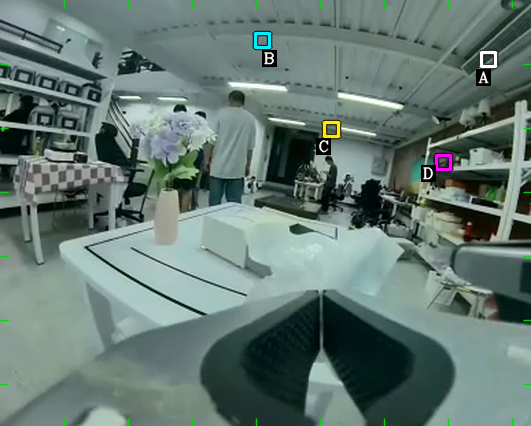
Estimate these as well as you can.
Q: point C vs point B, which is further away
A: point C
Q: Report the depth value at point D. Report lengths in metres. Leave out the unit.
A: 2.16
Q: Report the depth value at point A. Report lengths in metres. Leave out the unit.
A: 0.92
